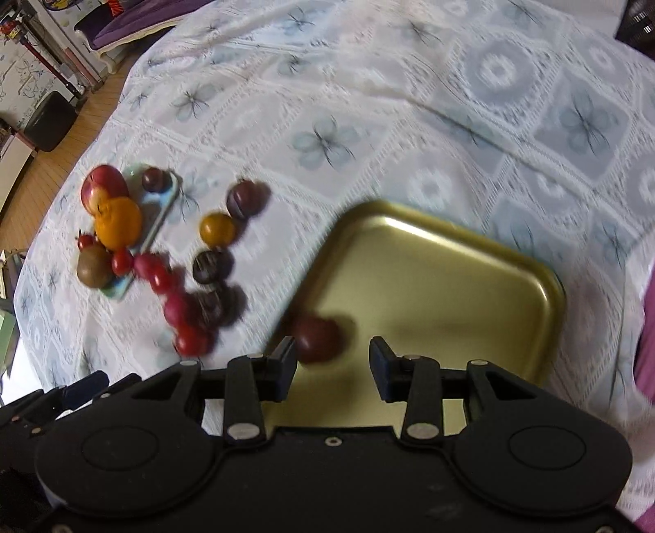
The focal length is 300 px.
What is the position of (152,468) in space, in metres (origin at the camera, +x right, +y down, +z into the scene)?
(-0.033, 0.036, 0.039)

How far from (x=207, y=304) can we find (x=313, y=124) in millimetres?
233

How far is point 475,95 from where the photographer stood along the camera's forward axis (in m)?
0.301

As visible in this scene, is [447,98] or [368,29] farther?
[368,29]

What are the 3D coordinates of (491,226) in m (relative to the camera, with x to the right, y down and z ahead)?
(0.155, -0.042, 0.274)

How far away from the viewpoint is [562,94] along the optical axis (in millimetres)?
239

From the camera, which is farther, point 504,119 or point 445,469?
point 504,119

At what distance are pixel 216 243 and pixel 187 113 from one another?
0.256 meters

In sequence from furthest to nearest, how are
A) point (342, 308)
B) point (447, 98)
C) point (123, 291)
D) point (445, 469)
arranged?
point (123, 291), point (447, 98), point (342, 308), point (445, 469)

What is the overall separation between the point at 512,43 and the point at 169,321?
508 mm

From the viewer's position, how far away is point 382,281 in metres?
0.264

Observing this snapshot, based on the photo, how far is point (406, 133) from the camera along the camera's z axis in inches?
11.94

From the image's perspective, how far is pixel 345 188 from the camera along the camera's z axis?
0.977 ft

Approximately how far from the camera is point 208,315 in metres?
0.267

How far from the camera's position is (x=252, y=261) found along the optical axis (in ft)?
0.958

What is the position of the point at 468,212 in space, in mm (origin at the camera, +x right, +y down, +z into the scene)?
(125, -54, 266)

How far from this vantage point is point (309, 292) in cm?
26.3

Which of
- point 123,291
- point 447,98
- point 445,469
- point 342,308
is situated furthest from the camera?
point 123,291

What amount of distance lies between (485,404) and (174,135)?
1.601 ft

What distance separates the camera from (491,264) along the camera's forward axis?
0.784 feet

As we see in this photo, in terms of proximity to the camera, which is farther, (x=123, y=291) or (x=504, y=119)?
(x=123, y=291)

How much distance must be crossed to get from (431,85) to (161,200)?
0.369m

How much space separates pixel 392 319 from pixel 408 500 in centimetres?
21.6
